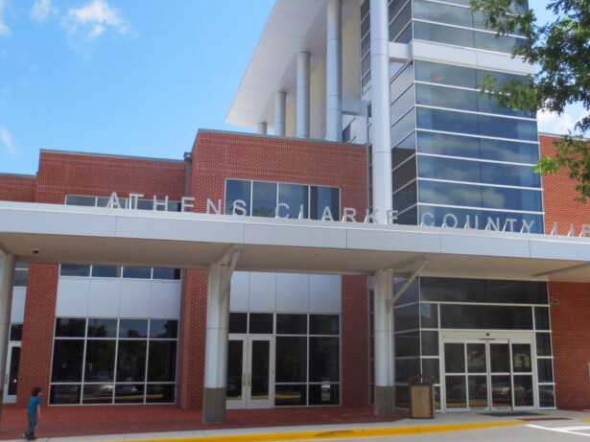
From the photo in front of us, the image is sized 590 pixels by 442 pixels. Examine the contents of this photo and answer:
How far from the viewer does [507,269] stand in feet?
76.4

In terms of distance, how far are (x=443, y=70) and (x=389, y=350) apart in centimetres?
1028

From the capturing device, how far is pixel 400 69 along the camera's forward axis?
2638 centimetres

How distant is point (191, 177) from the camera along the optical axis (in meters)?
28.6

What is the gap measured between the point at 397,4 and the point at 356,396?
48.0 ft

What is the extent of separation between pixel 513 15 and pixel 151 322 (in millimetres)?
20481

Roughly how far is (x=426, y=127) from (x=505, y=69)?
434 centimetres

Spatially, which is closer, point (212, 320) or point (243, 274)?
point (212, 320)

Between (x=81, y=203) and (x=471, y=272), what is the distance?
1469cm

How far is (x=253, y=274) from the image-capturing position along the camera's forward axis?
87.6 feet

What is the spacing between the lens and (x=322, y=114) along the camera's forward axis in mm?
35100

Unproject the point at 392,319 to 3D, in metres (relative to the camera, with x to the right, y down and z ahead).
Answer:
(2.96, 2.97, 21.94)

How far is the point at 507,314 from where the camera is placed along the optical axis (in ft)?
79.8

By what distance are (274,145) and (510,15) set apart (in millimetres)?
16311

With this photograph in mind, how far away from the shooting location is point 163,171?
29.5m

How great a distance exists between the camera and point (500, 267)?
22867 millimetres

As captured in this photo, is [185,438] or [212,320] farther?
[212,320]

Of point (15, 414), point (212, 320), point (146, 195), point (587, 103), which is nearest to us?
point (587, 103)

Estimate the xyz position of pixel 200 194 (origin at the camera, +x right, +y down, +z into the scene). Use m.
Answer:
(-3.30, -0.96, 26.27)

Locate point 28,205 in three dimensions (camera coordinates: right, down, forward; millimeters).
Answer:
(-6090, -360, 17334)

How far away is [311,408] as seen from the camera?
25.3m

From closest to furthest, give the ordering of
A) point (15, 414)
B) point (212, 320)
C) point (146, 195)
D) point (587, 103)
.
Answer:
point (587, 103) < point (212, 320) < point (15, 414) < point (146, 195)
